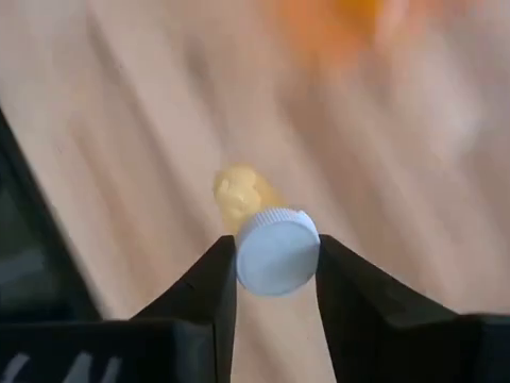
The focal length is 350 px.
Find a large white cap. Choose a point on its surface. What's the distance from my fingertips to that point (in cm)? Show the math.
Where the fingertips would meet: at (282, 252), depth ≈ 10.9 cm
Large white cap: at (277, 237), depth ≈ 9.9 cm
Forward = object depth − fingertip depth = 9.9 − 10.9 = -1.0 cm
Right of the fingertips ≈ -0.2 cm
Down from the fingertips ≈ -0.6 cm
Distance = √(forward² + right² + down²) = √((-1.0)² + (-0.2)² + (-0.6)²) = 1.2 cm
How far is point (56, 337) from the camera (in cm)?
3.5
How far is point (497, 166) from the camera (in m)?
0.241
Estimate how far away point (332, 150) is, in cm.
24.1
